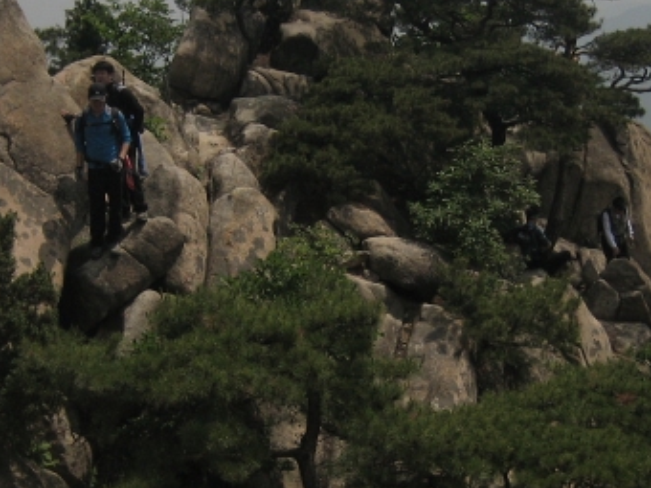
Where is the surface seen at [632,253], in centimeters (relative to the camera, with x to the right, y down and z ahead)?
(702, 23, 2223)

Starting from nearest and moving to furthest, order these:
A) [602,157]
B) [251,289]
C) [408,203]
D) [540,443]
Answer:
[540,443]
[251,289]
[408,203]
[602,157]

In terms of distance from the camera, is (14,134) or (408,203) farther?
(408,203)

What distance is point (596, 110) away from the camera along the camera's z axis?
68.0 feet

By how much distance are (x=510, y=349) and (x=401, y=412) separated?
507 cm

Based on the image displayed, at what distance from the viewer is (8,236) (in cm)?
1058

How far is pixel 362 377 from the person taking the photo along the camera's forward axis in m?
10.4

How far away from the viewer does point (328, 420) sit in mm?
11221

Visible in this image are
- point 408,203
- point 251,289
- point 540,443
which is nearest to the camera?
point 540,443

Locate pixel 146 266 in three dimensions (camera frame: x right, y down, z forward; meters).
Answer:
(-2.52, 0.34, 13.78)

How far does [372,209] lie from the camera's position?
1766 cm

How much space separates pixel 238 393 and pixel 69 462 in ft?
9.03

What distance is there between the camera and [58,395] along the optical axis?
1032 centimetres

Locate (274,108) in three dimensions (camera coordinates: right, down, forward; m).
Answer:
(-1.01, -2.69, 19.99)

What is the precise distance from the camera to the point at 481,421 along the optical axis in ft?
33.4

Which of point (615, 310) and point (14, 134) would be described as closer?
point (14, 134)

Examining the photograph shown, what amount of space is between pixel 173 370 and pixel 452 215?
8.65 meters

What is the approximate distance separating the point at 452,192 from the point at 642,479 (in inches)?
350

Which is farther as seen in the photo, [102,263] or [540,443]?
[102,263]

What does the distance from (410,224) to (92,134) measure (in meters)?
6.89

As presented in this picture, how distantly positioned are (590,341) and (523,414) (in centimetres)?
709

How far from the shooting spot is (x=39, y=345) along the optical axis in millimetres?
10197

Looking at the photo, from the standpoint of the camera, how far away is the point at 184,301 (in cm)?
1080
